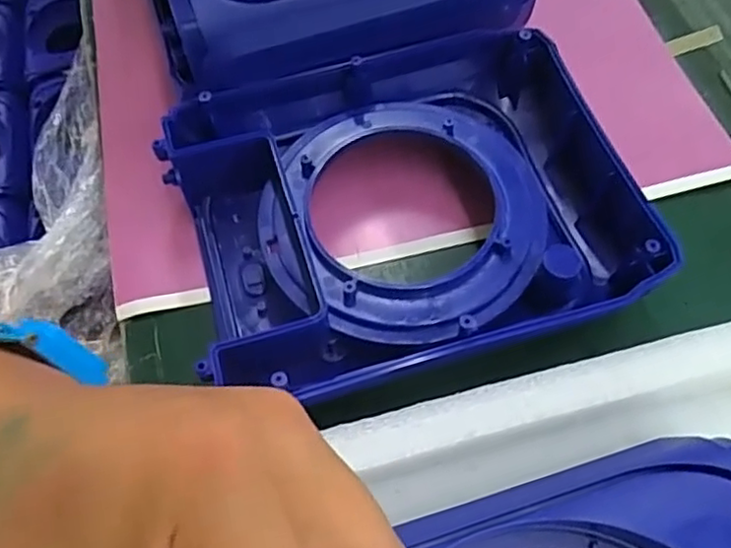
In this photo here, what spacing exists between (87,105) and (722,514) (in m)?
1.076

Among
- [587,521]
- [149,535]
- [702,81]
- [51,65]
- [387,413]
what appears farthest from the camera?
[51,65]

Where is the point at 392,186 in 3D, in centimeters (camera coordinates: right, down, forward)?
(1.6, -5.1, 38.4)

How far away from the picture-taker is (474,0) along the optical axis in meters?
0.376

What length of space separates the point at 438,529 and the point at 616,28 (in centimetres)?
33.0

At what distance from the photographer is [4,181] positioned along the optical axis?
3.422ft

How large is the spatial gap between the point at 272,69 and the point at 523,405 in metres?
0.219

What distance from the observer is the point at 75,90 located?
107.7 centimetres

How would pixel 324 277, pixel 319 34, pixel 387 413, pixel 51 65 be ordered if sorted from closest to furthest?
pixel 387 413
pixel 324 277
pixel 319 34
pixel 51 65

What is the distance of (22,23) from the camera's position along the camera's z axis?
1.268m

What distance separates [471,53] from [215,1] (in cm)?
14.6

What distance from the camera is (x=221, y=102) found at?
14.17 inches

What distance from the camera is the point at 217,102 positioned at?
1.178 feet

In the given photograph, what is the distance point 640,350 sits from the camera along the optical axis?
0.968 feet

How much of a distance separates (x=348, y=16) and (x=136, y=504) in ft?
0.941

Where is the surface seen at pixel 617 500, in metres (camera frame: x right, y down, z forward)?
(0.094, 0.084, 0.245)

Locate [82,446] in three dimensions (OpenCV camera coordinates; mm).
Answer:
(-65, 40, 152)

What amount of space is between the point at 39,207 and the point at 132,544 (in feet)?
3.090

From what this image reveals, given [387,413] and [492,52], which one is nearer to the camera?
[387,413]

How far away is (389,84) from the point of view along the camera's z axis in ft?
1.259

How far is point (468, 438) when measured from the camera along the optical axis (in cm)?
27.6

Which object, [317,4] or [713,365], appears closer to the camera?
[713,365]

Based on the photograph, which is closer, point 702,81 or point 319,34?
point 319,34
